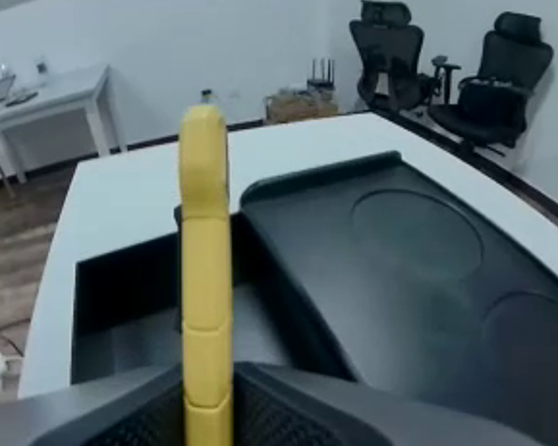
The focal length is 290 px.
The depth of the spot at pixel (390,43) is one hundred sixty-nine centimetres.
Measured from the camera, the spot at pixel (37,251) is one hundred seventeen centimetres away.
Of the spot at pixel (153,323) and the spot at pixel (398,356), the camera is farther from the spot at pixel (153,323).
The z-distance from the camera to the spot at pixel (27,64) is one hundred thirty-three centimetres.
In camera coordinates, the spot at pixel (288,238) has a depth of sixteen centimetres.
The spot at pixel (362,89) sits two hundred eight centimetres from the camera.
